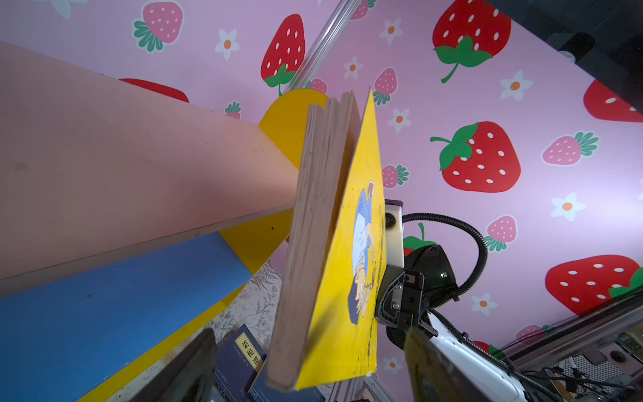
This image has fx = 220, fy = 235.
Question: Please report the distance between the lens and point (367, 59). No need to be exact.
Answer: roughly 67 cm

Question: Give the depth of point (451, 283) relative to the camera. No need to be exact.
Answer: roughly 33 cm

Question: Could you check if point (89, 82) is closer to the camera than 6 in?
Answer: no

